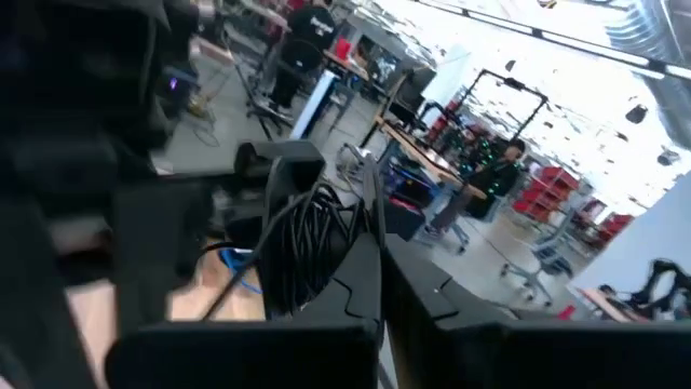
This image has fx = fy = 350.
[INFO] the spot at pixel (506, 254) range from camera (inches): 170
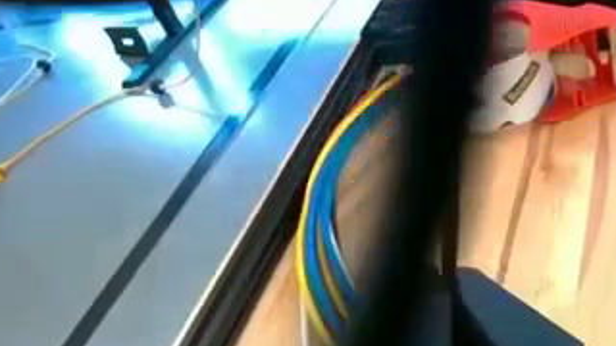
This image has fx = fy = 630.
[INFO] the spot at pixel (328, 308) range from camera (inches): 13
